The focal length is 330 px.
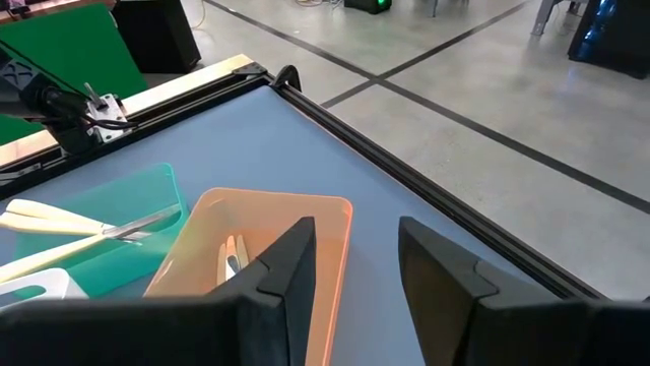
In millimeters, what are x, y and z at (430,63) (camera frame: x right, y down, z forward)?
(776, -855, 2396)

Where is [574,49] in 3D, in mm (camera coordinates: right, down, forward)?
(1688, -886, 2204)

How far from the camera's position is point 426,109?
1.989m

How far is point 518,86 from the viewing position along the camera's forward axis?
2062 millimetres

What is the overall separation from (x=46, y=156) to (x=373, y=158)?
1.848 ft

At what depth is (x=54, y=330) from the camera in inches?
1.39

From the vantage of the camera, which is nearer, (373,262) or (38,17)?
(373,262)

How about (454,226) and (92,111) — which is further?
(92,111)

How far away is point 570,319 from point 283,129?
569 millimetres

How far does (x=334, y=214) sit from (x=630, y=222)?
1510mm

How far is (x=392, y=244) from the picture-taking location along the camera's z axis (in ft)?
1.318

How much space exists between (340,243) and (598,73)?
8.237 feet

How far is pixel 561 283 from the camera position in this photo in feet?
1.105

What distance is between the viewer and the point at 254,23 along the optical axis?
10.981 ft

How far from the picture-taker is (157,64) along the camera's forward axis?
104.94 inches

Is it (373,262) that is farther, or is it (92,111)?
(92,111)

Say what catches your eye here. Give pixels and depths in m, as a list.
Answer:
- green tray (121, 220): 0.451 m
- brown tray (249, 249): 0.416 m

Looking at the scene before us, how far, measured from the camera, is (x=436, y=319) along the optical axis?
7.9 cm
